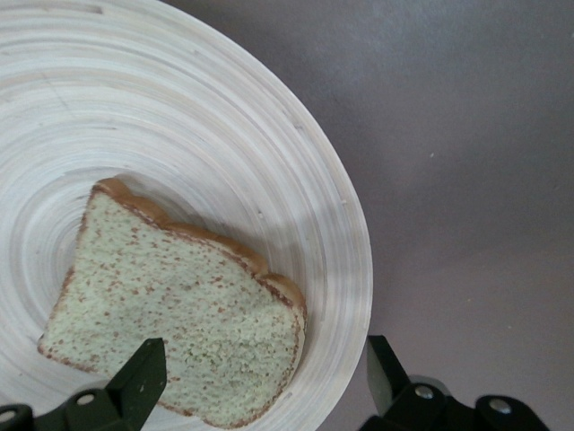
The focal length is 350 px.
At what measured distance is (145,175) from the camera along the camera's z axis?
0.19m

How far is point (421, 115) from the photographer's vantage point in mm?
199

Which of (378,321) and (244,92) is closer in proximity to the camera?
(244,92)

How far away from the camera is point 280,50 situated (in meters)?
0.19

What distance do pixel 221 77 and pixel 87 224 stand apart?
0.338ft

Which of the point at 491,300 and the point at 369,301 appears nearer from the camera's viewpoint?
the point at 369,301

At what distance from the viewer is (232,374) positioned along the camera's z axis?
0.20m

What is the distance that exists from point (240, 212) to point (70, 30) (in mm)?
114

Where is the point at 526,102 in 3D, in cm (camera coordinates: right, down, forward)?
(13.5, -6.5, 19.6)

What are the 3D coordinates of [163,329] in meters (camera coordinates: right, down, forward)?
(-0.070, 0.063, 0.192)

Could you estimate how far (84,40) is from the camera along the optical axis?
157mm

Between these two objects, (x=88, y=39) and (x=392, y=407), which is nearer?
(x=392, y=407)

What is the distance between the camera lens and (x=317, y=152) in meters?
0.17

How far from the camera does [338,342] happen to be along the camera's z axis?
19.1 centimetres

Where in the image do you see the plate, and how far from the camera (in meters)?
(270, 118), 0.164 meters

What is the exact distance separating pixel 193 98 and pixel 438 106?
135 millimetres

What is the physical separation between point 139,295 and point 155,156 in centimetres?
7.6

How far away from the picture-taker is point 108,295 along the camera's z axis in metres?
0.19
